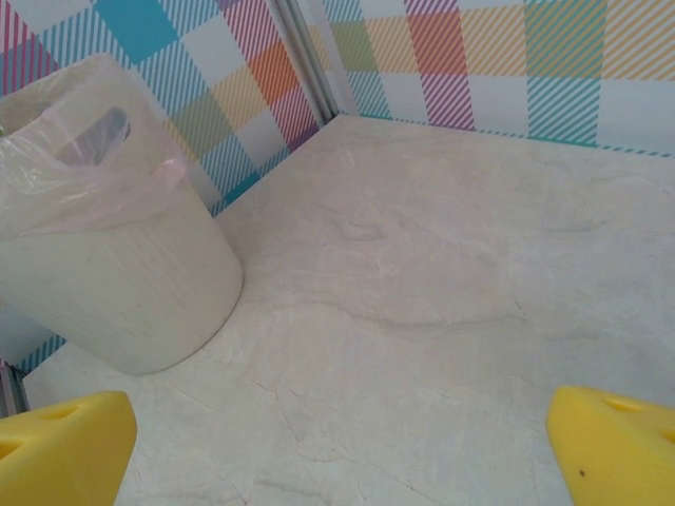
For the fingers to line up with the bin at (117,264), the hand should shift 209 mm left.
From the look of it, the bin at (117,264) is 394 mm from the camera.
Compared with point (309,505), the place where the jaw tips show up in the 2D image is higher.
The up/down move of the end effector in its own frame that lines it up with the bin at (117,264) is 110 mm down.
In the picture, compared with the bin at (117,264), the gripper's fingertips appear lower.
